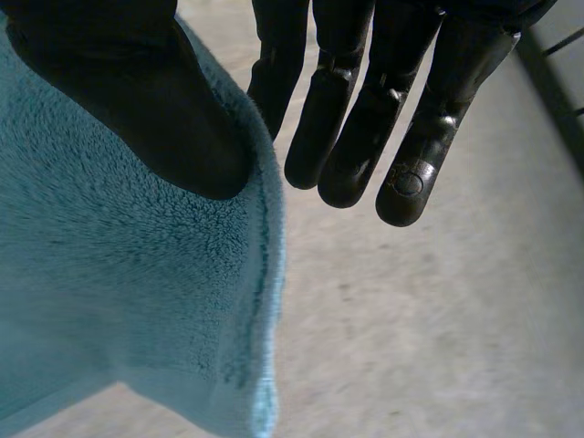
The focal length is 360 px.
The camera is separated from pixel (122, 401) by 48.8cm.
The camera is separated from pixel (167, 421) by 50.1cm.
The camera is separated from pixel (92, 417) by 47.1cm.
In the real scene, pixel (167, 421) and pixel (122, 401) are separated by 6.7cm, point to point.
